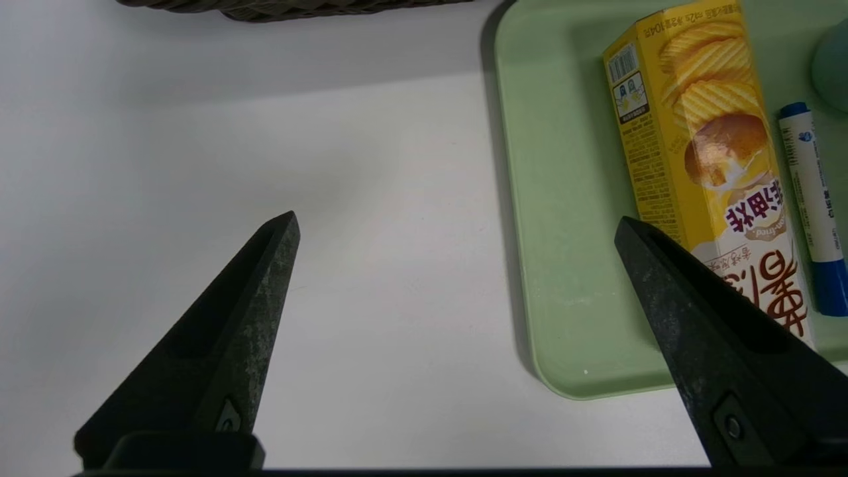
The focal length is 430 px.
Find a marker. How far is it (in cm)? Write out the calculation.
Pixel: (796, 116)
Endpoints: (793, 103), (838, 316)
Apparent size = sqrt((838 - 793)**2 + (316 - 103)**2) = 218 px
Real size ~ 14.4 cm
Depth = focal length * real size / apparent size = 430 * 14.4 / 218 = 28.4 cm
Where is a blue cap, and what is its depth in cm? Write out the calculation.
Pixel: (829, 270)
Endpoints: (829, 262), (833, 316)
Apparent size = sqrt((833 - 829)**2 + (316 - 262)**2) = 54 px
Real size ~ 3.7 cm
Depth = focal length * real size / apparent size = 430 * 3.7 / 54 = 29.5 cm
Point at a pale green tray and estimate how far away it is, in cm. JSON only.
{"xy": [593, 345], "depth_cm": 29.0}
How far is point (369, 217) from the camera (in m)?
0.287
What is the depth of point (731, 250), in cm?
22.9
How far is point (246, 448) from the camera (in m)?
0.059
